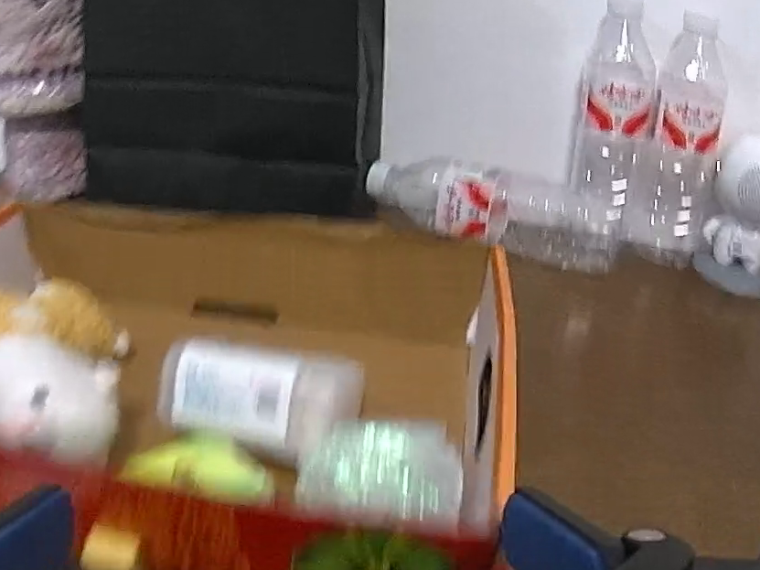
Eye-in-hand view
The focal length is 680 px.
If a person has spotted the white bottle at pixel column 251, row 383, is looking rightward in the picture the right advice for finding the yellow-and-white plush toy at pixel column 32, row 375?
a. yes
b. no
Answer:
b. no
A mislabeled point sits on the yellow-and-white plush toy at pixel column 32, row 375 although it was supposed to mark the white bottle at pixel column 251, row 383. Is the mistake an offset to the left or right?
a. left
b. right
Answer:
a. left
